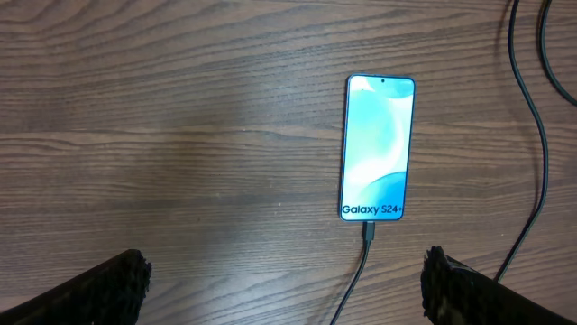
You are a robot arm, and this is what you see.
The distance separating the table at column 207, row 117 and the glowing phone at column 377, row 149 is roughly 0.181 m.
The actual length of the glowing phone at column 377, row 149 is close to 0.157 m.
The distance between the lens and the glowing phone at column 377, row 149 is 0.317 m.
